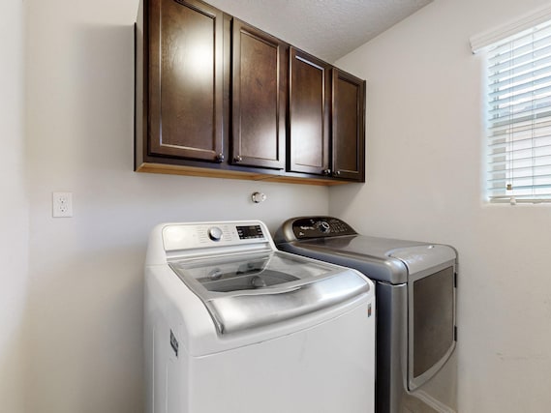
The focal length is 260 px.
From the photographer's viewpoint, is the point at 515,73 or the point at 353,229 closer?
the point at 515,73

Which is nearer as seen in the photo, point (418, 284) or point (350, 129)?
point (418, 284)

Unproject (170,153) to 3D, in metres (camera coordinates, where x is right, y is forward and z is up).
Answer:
(-0.47, 1.18, 0.24)

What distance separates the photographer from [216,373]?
635mm

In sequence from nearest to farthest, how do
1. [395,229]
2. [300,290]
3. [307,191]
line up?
1. [300,290]
2. [395,229]
3. [307,191]

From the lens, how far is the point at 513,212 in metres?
1.24

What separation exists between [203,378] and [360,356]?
0.59 meters

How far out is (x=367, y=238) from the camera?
170 cm

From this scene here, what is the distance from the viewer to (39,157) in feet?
4.02

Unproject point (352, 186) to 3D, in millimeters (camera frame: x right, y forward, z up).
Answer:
(641, 2106, 169)

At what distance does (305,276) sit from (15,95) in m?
1.34

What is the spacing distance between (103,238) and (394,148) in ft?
6.15

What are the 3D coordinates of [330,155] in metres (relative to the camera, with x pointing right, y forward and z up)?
(0.39, 1.78, 0.36)

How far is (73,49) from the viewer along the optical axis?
130 centimetres

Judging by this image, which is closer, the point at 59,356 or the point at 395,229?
the point at 59,356

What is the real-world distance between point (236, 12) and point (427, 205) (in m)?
1.76

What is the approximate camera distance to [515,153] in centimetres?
126

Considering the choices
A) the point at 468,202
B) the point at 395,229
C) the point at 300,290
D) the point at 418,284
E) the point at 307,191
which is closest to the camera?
the point at 300,290

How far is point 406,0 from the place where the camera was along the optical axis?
1529 mm

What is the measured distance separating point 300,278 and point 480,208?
110 centimetres

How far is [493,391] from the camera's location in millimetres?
1302

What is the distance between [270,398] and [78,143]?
4.62 feet

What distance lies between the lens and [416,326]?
1.12 metres
